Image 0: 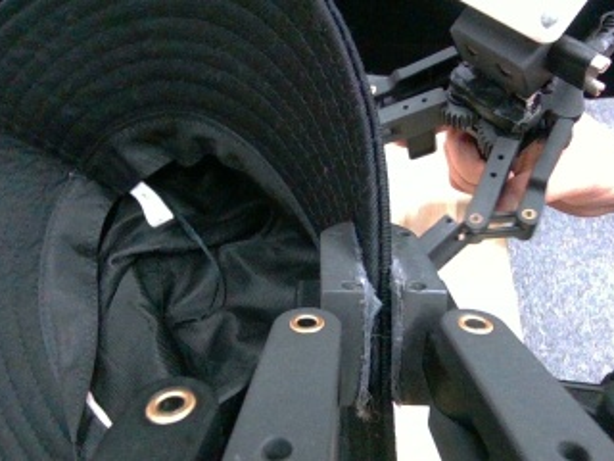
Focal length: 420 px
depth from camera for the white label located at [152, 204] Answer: The white label located at [152, 204] sits 0.282 m from the camera.
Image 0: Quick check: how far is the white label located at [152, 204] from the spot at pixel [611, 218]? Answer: The white label located at [152, 204] and the spot at pixel [611, 218] sit about 1.373 m from each other.
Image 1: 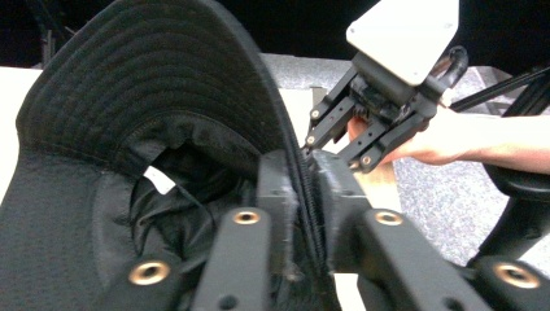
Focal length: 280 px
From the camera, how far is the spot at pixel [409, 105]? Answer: The spot at pixel [409, 105] has a depth from the camera of 0.199 m.
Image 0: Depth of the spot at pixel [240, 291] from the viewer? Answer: Seen from the camera, the spot at pixel [240, 291] lies at a depth of 0.266 m.
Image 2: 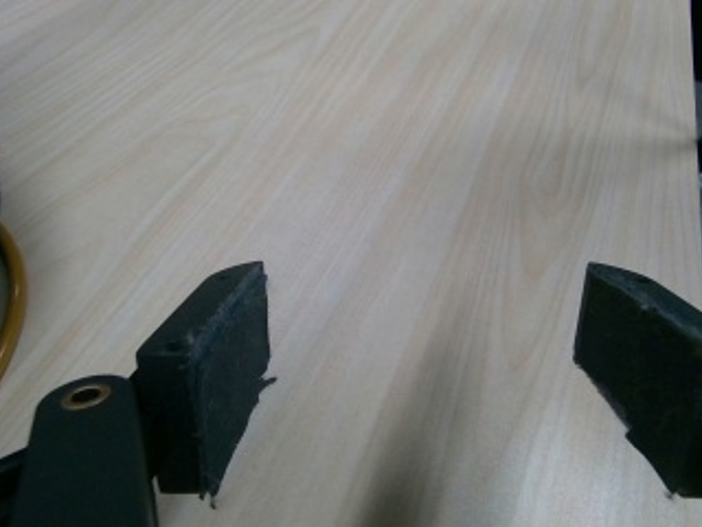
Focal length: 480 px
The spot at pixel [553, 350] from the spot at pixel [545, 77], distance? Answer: A straight line from the spot at pixel [553, 350] to the spot at pixel [545, 77] would be 0.190 m long.
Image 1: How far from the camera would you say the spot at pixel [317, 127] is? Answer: The distance between the lens and the spot at pixel [317, 127] is 0.222 m.
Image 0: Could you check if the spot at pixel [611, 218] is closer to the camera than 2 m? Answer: yes
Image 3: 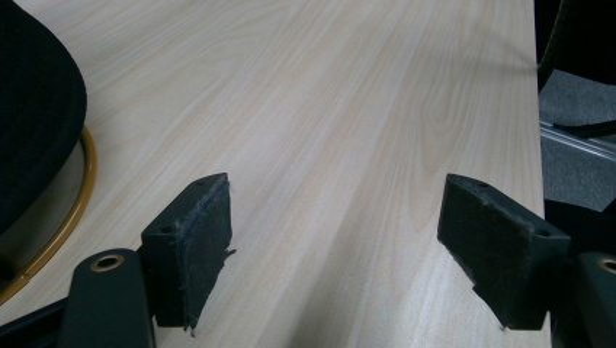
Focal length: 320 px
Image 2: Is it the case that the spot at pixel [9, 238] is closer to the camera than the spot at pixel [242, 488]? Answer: no
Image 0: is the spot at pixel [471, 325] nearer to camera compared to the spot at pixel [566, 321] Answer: yes
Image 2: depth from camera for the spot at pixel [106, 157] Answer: The distance between the camera and the spot at pixel [106, 157] comes out to 0.230 m.
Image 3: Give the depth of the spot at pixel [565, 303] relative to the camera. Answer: Along the camera's viewing axis, the spot at pixel [565, 303] is 0.065 m out.
